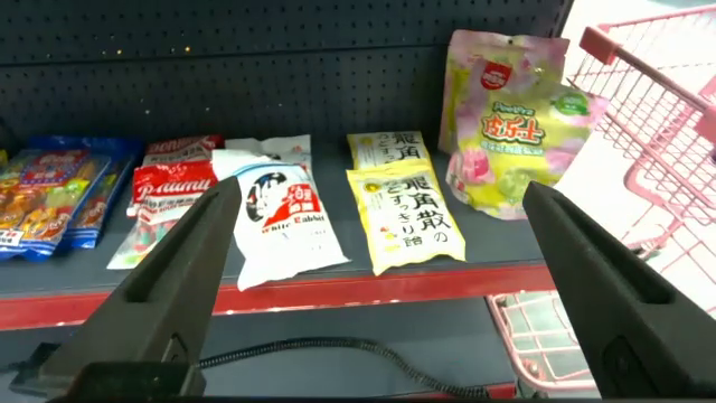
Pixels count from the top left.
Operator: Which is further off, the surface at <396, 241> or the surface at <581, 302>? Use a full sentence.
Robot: Between the surface at <396, 241> and the surface at <581, 302>, the object deeper in the scene is the surface at <396, 241>.
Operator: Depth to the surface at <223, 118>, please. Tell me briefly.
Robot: The depth of the surface at <223, 118> is 0.612 m.
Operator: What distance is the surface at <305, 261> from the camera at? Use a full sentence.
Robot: The surface at <305, 261> lies at roughly 0.450 m from the camera.
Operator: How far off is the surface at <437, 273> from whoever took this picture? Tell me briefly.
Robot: The depth of the surface at <437, 273> is 0.474 m.
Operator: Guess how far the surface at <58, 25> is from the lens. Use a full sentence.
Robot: Relative to the camera, the surface at <58, 25> sits at a depth of 0.496 m.
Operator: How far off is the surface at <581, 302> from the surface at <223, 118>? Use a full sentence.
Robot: Measured point to point, the surface at <223, 118> and the surface at <581, 302> are 0.613 m apart.
